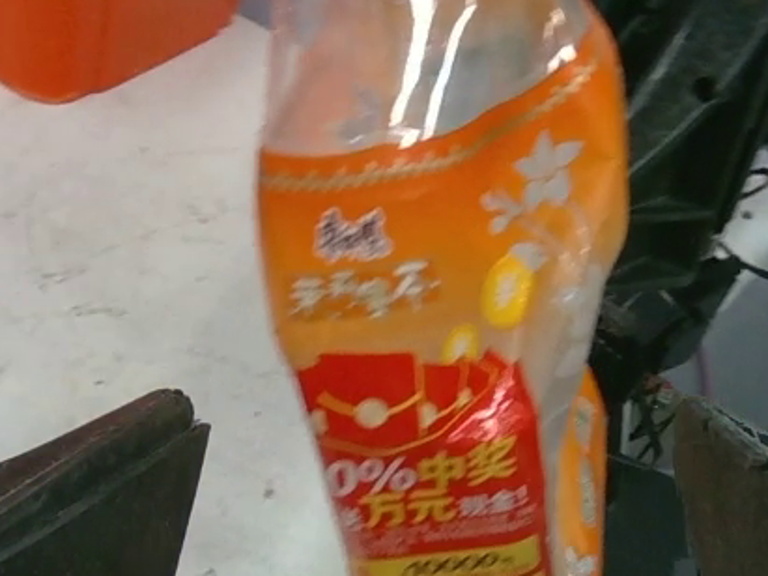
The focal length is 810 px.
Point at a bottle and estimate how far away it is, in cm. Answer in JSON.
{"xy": [443, 143], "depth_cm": 11.2}
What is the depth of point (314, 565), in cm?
42.6
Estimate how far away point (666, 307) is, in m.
0.481
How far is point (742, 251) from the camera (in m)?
0.486
